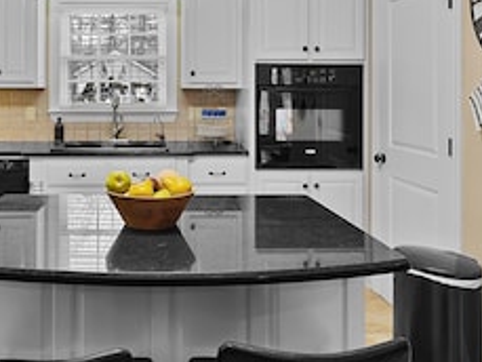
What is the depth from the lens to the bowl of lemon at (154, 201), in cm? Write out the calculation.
Opposite edges: (106, 193), (193, 193)
Physical size across the view ≈ 26.7 cm
Size in pixels = 193 − 106 = 87 px
Focal length ≈ 660 px
Depth = focal length × physical size ÷ size in pixels = 660 × 26.7 ÷ 87 = 202.6 cm
